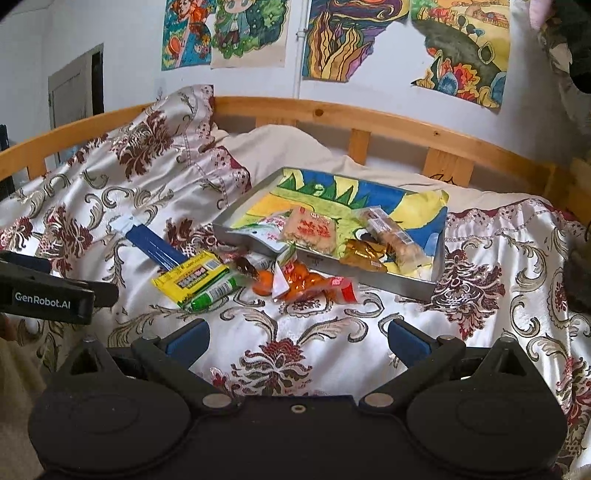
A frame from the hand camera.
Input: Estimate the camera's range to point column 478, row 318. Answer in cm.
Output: Around 27.5 cm.
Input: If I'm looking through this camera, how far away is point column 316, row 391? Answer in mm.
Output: I'd say 220 mm.
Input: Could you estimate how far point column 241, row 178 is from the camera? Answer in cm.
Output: Roughly 55.9 cm.
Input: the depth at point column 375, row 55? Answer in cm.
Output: It's roughly 53.8 cm from the lens.
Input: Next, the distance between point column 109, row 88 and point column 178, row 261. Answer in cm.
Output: They're about 118.3 cm apart.
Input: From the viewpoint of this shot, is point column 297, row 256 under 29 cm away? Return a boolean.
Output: False
